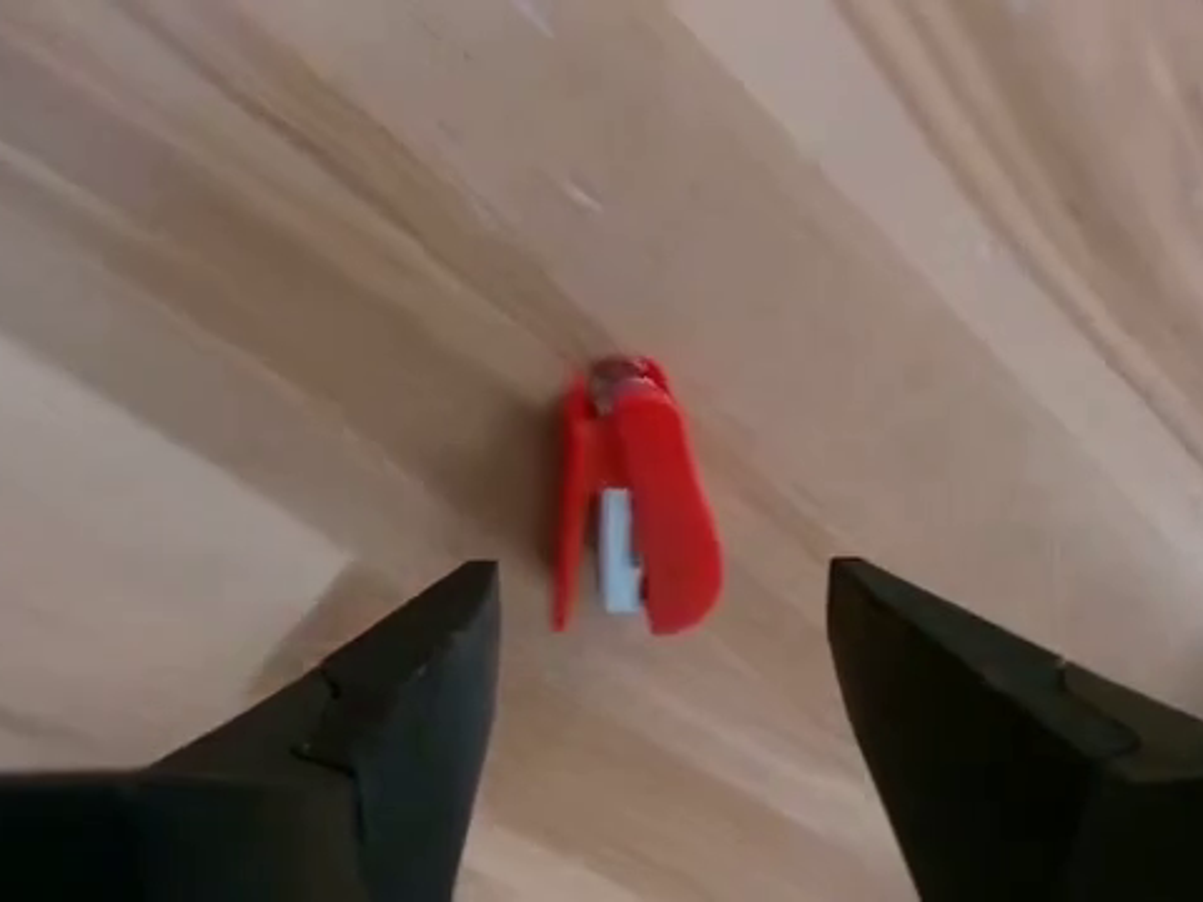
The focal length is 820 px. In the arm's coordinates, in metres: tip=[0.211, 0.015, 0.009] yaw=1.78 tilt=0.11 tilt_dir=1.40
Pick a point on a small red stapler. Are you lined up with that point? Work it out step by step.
Small red stapler: pixel (635, 512)
Spot straight below the gripper: (656, 531)
Error right in the picture ≈ -0.003 m
Error up in the picture ≈ 0.003 m
Picture right, in the arm's axes = (cos(yaw), sin(yaw)) = (cos(1.78), sin(1.78)) = (-0.208, 0.978)
Picture up, in the arm's axes = (-sin(yaw), cos(yaw)) = (-0.978, -0.208)
Move = error right · picture right + error up · picture up = -0.003 · (-0.208, 0.978) + 0.003 · (-0.978, -0.208) = (-0.002, -0.004) m
Goal = tip + move = (0.211, 0.015) + (-0.002, -0.004) = (0.209, 0.011) m
Length of the move = √((-0.002)² + (-0.004)²) = 0.004 m
Lined up (within 0.02 m)? 0.004 < 0.02, so yes
